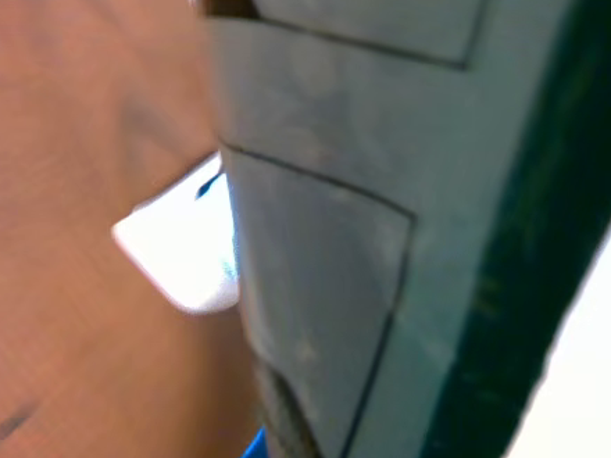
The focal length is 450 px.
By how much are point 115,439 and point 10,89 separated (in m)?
0.24

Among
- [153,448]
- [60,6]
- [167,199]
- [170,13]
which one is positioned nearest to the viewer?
[167,199]

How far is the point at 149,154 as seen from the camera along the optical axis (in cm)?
33.9

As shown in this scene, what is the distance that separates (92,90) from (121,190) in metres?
0.07

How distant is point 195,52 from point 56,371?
0.26 m

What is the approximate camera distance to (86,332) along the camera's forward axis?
306 mm

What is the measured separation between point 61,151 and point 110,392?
0.540ft

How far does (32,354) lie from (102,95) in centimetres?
17.6

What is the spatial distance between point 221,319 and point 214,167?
142 mm

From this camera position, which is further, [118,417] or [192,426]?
[192,426]

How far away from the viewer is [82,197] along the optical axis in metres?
0.31

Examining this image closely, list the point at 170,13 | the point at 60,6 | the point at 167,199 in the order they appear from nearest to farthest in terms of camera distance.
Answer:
the point at 167,199
the point at 60,6
the point at 170,13

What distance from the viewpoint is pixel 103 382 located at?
0.31m

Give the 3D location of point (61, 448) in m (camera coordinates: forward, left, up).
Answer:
(0.293, 0.154, -0.140)

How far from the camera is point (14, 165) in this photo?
283 mm

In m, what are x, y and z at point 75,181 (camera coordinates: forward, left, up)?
(0.305, 0.153, 0.032)

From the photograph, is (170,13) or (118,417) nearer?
(118,417)

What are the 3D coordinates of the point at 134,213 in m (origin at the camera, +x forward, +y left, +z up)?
(0.330, 0.123, 0.012)

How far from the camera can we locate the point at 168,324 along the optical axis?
34.3 cm

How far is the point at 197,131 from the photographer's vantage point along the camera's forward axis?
367 millimetres

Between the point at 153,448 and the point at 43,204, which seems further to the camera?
the point at 153,448

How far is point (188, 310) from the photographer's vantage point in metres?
0.35

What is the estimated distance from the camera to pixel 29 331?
0.933 ft
